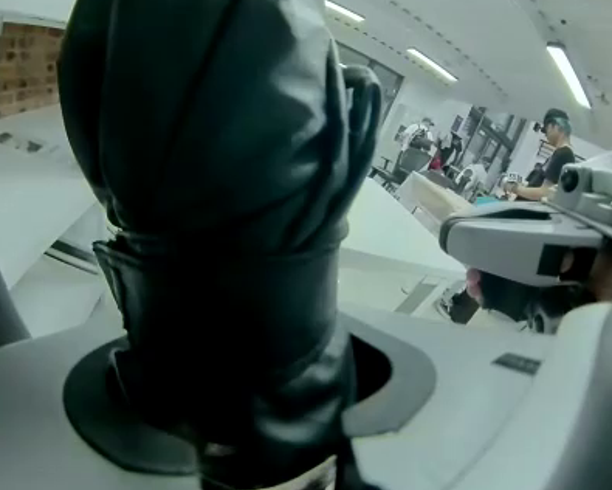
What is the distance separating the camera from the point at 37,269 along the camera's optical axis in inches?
19.91

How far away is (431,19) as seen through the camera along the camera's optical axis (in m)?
2.45

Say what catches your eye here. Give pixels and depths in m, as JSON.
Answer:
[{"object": "folded black umbrella", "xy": [213, 180], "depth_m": 0.054}]

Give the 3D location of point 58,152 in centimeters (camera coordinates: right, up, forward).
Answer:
(-74.1, 24.1, 41.7)

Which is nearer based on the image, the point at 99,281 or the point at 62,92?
the point at 62,92

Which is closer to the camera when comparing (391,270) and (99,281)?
(391,270)

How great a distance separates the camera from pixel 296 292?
2.85 inches

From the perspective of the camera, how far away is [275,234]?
0.07 meters

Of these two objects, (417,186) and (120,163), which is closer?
(120,163)

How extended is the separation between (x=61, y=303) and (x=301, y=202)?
91.9cm

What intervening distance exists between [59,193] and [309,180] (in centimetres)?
64.1

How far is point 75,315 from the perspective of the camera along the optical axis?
1.744 ft

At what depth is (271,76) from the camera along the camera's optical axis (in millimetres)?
48

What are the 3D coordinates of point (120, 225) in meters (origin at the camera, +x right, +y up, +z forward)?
(-0.056, 0.003, 0.057)

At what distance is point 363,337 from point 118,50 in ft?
0.41

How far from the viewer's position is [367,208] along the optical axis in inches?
26.91

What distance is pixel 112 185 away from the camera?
5.0cm

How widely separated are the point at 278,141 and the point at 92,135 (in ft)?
0.19
